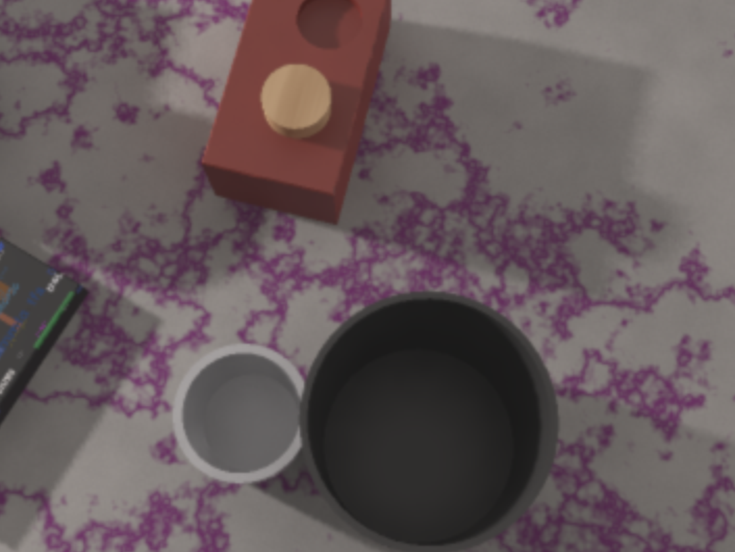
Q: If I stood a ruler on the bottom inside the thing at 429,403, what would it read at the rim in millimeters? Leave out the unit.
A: 68
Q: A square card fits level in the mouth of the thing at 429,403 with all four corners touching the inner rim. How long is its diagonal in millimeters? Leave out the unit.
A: 56
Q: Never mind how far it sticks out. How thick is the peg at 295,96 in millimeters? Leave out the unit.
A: 19
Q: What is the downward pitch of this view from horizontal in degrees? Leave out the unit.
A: 77
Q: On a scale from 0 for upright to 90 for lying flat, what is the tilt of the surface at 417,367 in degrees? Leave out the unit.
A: 90
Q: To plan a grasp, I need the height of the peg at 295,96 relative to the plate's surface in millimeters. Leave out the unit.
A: 8
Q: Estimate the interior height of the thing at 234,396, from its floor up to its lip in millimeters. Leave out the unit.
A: 26
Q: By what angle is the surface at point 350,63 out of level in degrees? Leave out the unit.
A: 0
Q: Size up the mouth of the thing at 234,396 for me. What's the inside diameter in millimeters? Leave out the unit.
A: 31
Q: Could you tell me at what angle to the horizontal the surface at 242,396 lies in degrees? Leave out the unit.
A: 0
